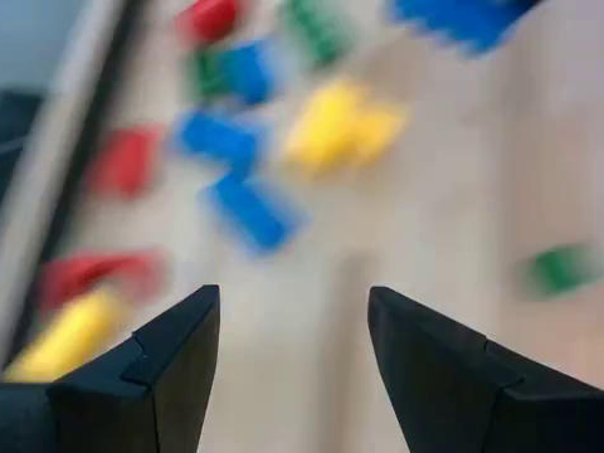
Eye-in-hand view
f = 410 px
1. How much jaw opening does the red block seen at (123, 164) require, in inches?
1.6 inches
2. Need the closer of the yellow oblong block seen at (82, 329) and the red block seen at (123, 164) to the camera.
The yellow oblong block
